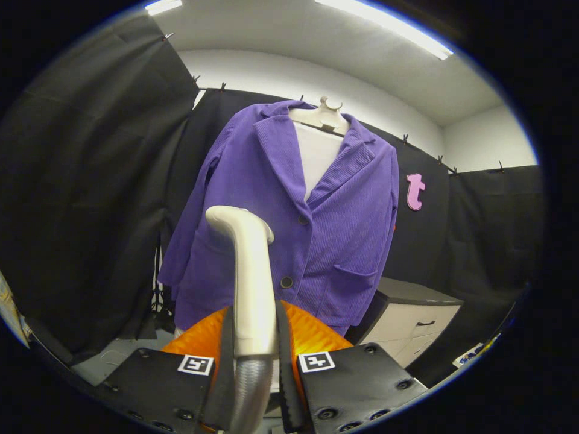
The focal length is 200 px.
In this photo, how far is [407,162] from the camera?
1.19m

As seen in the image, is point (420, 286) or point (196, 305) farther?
point (420, 286)

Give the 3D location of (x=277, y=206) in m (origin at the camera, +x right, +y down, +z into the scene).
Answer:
(-0.021, -0.022, 0.351)

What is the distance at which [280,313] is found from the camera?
11.1 centimetres

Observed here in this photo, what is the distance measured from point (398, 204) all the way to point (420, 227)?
252mm

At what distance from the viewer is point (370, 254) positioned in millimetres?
376

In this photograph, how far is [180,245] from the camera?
1.228 ft

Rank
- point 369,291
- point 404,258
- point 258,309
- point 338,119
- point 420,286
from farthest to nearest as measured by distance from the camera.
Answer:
1. point 404,258
2. point 420,286
3. point 338,119
4. point 369,291
5. point 258,309

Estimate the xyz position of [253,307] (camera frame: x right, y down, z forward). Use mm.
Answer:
(-21, 64, 109)

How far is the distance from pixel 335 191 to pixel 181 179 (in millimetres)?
1005

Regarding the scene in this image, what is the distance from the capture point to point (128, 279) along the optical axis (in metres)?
0.74

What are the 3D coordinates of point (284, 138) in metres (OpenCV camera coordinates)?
(-0.005, -0.182, 0.375)

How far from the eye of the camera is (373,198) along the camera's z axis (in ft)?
1.29

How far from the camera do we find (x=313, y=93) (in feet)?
5.49

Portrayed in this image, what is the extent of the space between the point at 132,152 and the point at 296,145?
0.79 m

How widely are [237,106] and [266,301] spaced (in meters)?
1.42

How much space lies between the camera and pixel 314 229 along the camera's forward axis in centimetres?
34.2

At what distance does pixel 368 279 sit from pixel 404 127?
7.386 ft

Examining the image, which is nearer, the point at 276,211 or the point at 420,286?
the point at 276,211

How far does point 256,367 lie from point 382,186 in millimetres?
435

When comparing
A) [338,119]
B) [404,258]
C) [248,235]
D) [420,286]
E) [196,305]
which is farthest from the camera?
[404,258]

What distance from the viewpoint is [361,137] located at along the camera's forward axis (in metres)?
0.41

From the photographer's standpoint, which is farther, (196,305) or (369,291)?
(369,291)
